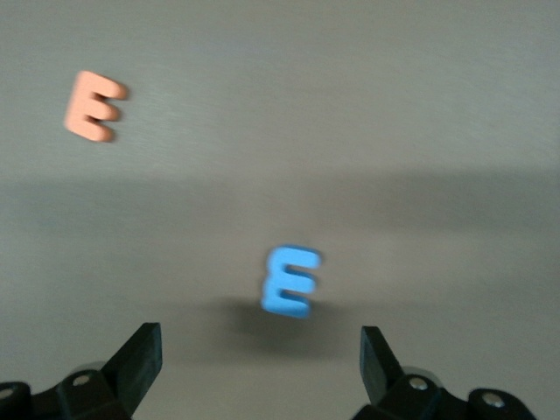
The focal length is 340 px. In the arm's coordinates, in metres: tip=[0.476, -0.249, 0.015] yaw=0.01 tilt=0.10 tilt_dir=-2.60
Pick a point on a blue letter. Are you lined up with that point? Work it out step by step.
Blue letter: pixel (283, 279)
Spot straight below the gripper: (267, 320)
Error right in the picture ≈ 0.009 m
Error up in the picture ≈ 0.027 m
Picture right, in the arm's axes = (cos(yaw), sin(yaw)) = (cos(0.01), sin(0.01)) = (1.000, 0.010)
Picture up, in the arm's axes = (-sin(yaw), cos(yaw)) = (-0.010, 1.000)
Move = error right * picture right + error up * picture up = 0.009 * (1.000, 0.010) + 0.027 * (-0.010, 1.000) = (0.009, 0.027) m
Target = tip + move = (0.476, -0.249) + (0.009, 0.027) = (0.485, -0.222) m
Distance to move = sqrt(0.009^2 + 0.027^2) = 0.028 m
Lined up (within 0.02 m)? 0.028 >= 0.02, so no
